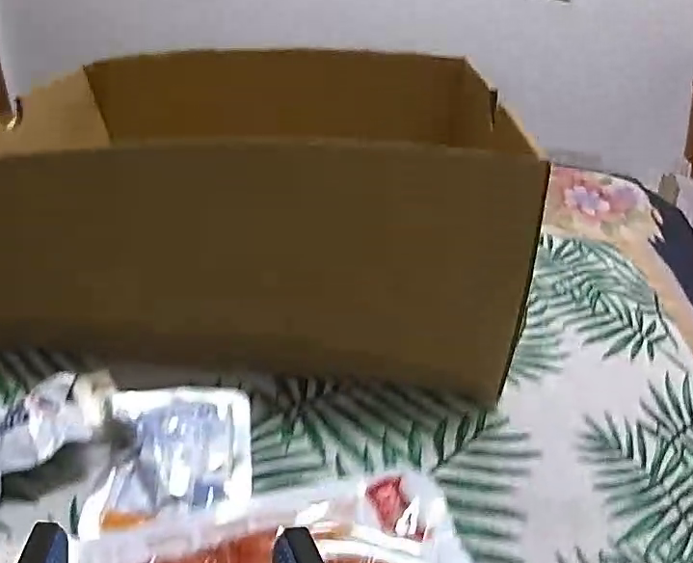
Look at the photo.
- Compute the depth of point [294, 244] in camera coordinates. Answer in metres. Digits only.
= 0.252
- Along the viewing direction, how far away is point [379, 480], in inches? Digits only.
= 9.2
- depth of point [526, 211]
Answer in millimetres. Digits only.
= 235
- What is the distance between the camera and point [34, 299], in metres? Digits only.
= 0.278
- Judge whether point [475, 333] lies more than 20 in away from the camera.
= nope
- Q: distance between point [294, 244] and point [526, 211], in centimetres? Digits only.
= 9.9
